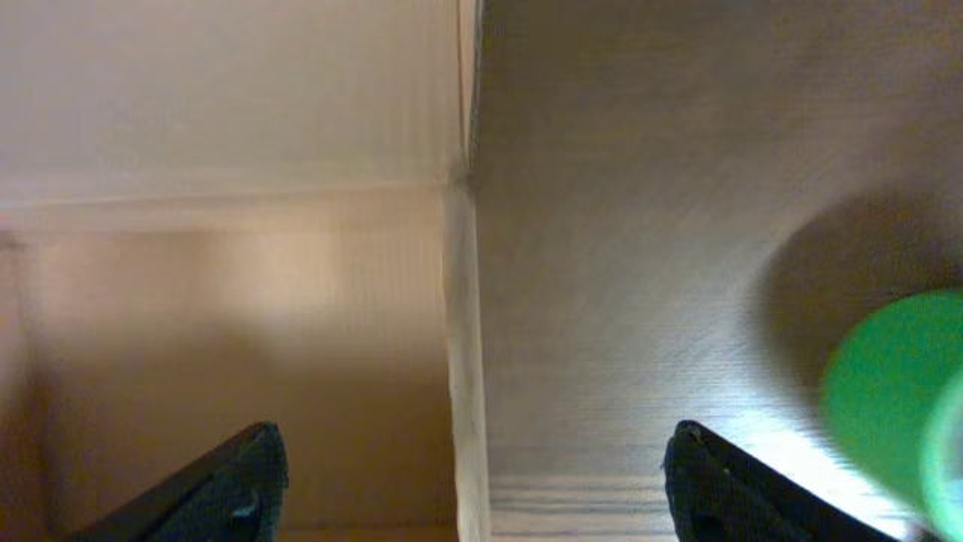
Input: What is the remaining forward travel for the fingers to reach the wide green tape roll?
Options: 6 cm | 3 cm
Output: 6 cm
Input: Tell me whether the wide green tape roll sits left of the fingers.
Options: No | Yes
Output: No
